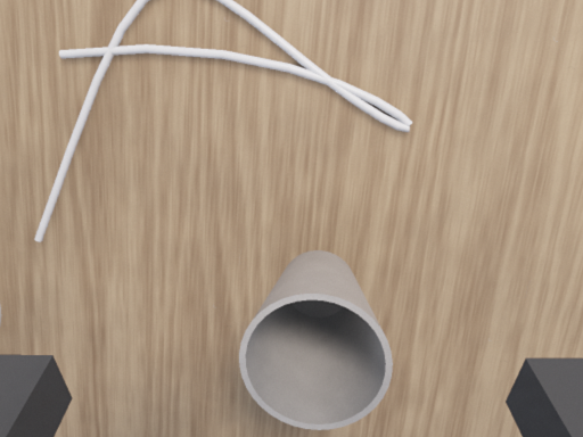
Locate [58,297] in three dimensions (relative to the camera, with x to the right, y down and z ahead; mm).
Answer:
(-169, 57, 296)

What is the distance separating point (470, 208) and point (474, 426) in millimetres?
155

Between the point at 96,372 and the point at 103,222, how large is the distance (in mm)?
118

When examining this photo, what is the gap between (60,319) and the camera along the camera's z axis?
30.1cm

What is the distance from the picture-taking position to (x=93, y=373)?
1.016 ft

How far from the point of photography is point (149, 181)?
26.9 cm

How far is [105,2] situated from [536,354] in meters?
0.351

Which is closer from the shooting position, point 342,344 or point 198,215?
point 342,344

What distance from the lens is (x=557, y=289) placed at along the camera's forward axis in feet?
0.871

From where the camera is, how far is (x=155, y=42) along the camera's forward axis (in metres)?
0.248

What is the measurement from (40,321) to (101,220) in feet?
0.317

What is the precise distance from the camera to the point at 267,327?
0.753 feet

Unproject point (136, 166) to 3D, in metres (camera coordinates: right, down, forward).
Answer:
(-0.102, -0.034, 0.268)

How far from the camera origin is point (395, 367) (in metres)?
0.288

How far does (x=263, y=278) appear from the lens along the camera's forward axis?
28.0 cm
